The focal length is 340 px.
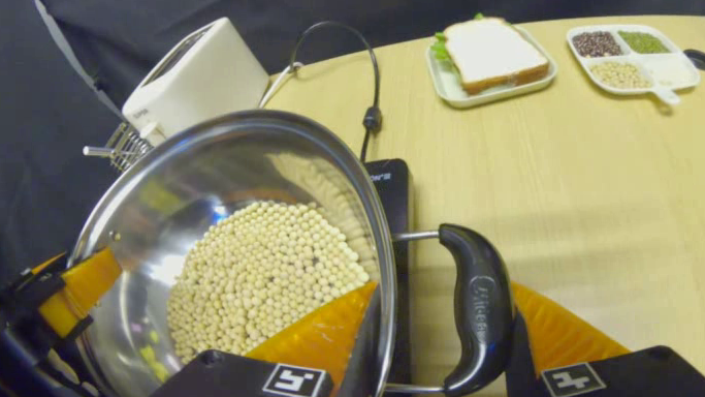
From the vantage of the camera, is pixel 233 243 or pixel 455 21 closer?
pixel 233 243

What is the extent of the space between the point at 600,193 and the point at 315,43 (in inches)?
21.81

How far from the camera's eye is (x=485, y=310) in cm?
10.2

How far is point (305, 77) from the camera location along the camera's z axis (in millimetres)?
513

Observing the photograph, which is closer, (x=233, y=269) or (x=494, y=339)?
(x=494, y=339)

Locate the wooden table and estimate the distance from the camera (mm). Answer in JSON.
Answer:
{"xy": [645, 222], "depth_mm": 197}

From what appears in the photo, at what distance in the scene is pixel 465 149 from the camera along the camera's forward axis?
319mm

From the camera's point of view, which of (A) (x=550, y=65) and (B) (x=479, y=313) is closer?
(B) (x=479, y=313)

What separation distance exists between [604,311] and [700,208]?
14.5 cm

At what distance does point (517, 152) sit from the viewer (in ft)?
0.956

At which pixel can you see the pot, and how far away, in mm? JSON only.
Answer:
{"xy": [223, 170], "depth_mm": 252}

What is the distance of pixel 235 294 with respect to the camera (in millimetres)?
221

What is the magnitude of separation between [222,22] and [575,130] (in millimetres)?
509

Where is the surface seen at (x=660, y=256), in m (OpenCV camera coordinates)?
(0.239, 0.066, 0.177)

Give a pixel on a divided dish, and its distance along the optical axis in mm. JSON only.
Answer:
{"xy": [635, 63], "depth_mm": 256}

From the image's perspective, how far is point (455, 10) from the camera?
0.490m

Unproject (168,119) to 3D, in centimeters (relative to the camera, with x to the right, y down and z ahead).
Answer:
(-23.6, -9.8, 35.8)

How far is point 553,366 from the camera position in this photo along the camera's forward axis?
0.235 feet

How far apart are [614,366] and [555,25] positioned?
1.704ft

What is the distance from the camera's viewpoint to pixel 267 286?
21.7 centimetres

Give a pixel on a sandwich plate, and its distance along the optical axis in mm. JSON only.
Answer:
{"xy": [490, 63], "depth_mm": 317}
